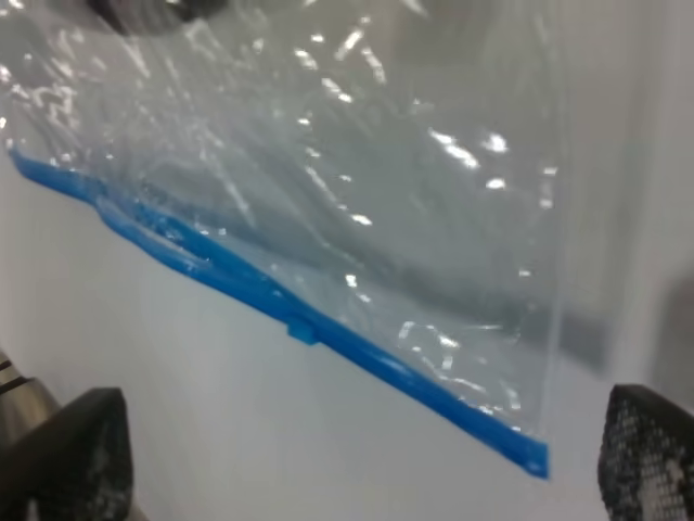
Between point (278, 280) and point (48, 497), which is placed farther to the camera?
point (278, 280)

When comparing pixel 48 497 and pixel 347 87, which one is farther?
pixel 347 87

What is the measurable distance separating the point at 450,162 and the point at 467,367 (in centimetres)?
5.5

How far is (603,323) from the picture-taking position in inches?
5.65

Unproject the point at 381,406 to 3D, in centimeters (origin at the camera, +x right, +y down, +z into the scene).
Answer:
(1.0, 4.6, 20.9)

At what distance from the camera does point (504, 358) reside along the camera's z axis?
167 millimetres

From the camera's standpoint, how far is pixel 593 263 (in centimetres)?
14.1

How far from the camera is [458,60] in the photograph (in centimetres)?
15.0

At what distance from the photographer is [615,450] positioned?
0.377ft

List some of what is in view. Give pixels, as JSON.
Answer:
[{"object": "strip", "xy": [294, 319]}]

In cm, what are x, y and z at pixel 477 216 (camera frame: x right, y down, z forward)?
(3.1, -1.1, 16.1)

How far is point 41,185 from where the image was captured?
38.2 cm

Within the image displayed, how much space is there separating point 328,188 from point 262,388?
0.100 metres

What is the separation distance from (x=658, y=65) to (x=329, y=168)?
0.318 feet

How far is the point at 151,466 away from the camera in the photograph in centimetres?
37.4

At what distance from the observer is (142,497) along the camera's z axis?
39.7 cm

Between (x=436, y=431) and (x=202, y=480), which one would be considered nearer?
(x=436, y=431)
